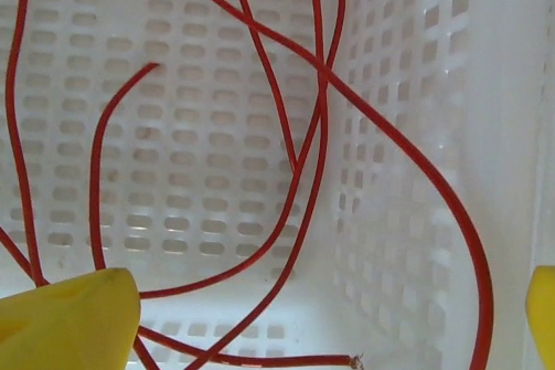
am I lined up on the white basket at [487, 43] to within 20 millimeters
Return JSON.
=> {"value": false}
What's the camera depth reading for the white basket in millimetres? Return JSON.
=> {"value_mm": 105}
